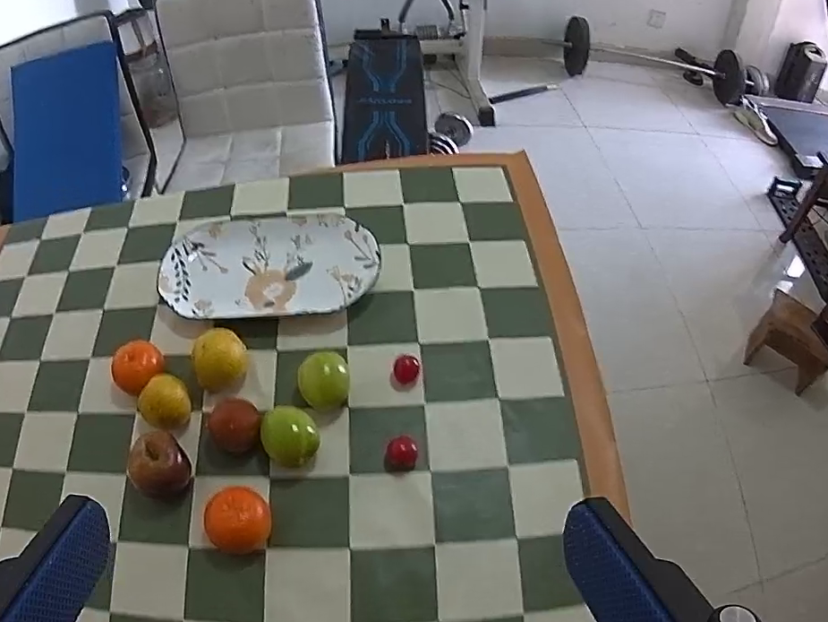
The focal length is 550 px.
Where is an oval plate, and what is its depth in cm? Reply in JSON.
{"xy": [195, 280], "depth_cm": 67.6}
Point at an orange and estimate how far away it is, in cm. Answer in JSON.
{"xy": [236, 519], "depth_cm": 47.3}
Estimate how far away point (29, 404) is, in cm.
60.7
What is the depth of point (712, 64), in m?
2.133
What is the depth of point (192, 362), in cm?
57.3
